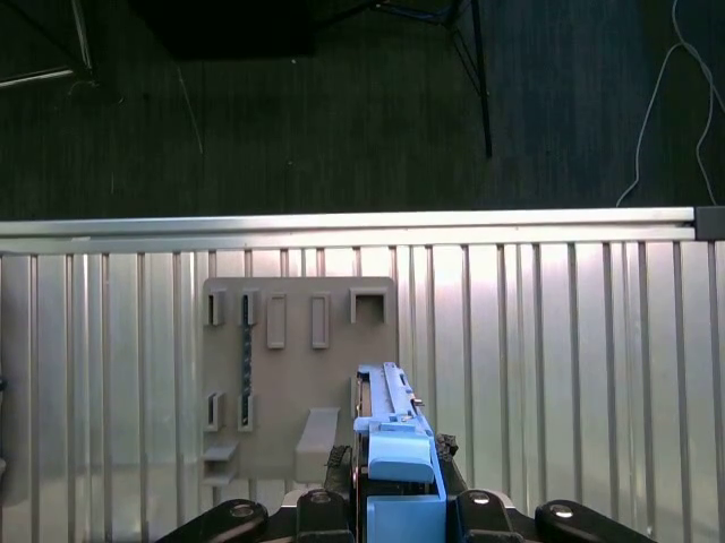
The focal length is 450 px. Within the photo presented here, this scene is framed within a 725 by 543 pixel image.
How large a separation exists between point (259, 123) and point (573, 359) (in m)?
1.120

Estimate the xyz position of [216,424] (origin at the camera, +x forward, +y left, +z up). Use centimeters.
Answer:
(45.8, 15.0, -15.2)

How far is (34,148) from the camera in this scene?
1306mm

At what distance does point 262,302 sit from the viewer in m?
0.476

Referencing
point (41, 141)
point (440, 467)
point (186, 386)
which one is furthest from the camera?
point (41, 141)

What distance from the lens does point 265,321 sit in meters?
0.476

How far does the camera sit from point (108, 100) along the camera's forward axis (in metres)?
1.314

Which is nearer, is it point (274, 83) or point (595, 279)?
point (595, 279)

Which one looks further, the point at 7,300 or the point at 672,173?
the point at 672,173

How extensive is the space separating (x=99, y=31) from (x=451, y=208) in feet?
3.860

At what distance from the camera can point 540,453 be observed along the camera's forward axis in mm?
490

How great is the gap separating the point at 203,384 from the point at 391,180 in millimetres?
957

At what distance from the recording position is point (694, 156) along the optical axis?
1.343 m

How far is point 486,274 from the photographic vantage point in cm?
49.5

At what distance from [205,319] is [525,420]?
361 millimetres

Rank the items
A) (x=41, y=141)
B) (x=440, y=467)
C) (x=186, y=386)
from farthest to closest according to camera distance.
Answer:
(x=41, y=141) → (x=186, y=386) → (x=440, y=467)

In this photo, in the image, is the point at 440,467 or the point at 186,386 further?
the point at 186,386

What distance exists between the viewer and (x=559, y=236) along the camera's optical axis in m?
0.495

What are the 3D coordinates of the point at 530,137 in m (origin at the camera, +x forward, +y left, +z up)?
(1.333, -0.502, 0.417)

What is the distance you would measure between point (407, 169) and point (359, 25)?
1.504ft

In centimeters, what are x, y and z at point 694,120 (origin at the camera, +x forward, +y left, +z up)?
(135.0, -101.3, 47.7)

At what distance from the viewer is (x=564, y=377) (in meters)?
0.492

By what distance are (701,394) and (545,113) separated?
1.064 m
